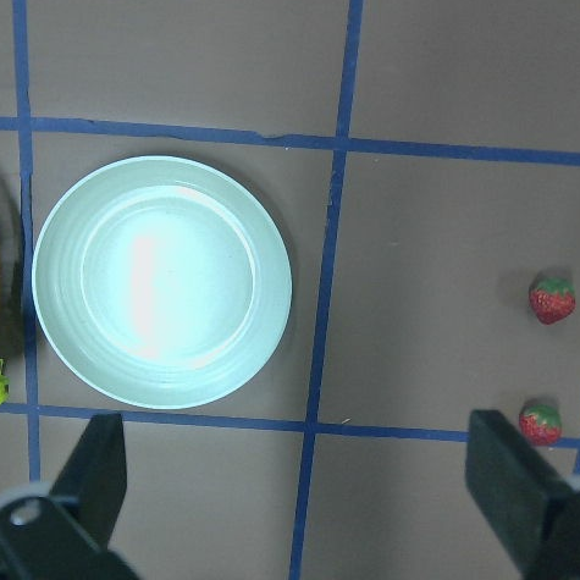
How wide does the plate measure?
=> around 197 millimeters
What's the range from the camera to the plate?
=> around 447 millimeters
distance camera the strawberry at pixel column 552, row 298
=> around 431 millimeters
